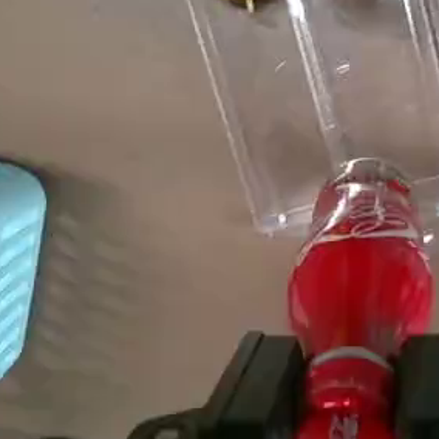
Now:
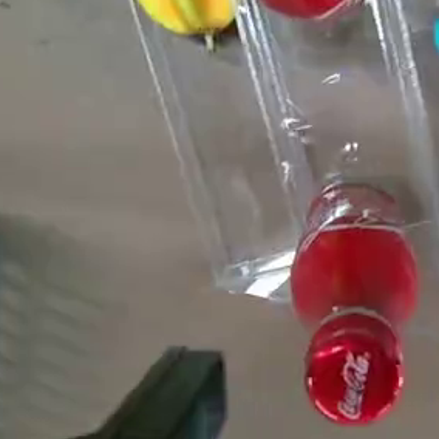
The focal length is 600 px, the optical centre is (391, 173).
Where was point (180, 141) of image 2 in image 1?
[221, 100]
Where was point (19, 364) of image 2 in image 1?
[74, 308]
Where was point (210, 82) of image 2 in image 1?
[249, 45]
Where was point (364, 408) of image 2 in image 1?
moved
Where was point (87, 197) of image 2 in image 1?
[136, 152]
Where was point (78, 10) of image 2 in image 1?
out of view
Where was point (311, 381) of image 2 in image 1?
moved
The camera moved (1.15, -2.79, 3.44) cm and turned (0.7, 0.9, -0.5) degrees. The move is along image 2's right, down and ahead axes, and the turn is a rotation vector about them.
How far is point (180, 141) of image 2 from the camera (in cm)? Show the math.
Match in image 1: (221, 100)
Lens distortion: small
With the camera's turn undone = (221, 100) rotated by (-0.7, -0.9, 0.5) degrees = (212, 106)
Parallax in y = 106 − 141 = -35 px
Pixels from centre = 106 − 173 = -67 px
Depth = (focal length × move down − pixels from centre × move ahead) / parallax = (600 × (-2.79) − (-67) × 3.44) / (-35) = (-1674 − (-230.48)) / (-35) = -1443.52 / (-35) = 41.2 cm
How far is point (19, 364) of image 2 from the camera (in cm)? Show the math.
Match in image 1: (74, 308)
Lens distortion: too large to triangulate
Depth ≈ 43.1 cm
